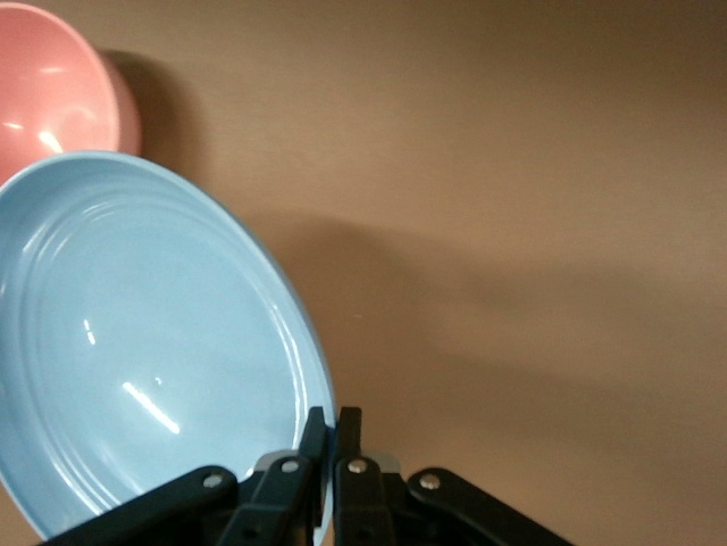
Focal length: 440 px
Operator: what is distance of the spot at pixel <343, 93> to the camera
I need it in millimeters. Roughly is fine.
Robot: 290 millimetres
Operator: Which is nearest the camera out of the spot at pixel <86, 523> and the spot at pixel <76, 116>?
Robot: the spot at pixel <86, 523>
Operator: how far the spot at pixel <76, 116> from the spot at pixel <86, 523>
I need it in millimeters. Roughly is fine.
Robot: 302 millimetres
Operator: Using depth, how far is the spot at pixel <343, 93> from the spot at pixel <286, 146>, in millimeters? Roughly is fine.
Robot: 52 millimetres
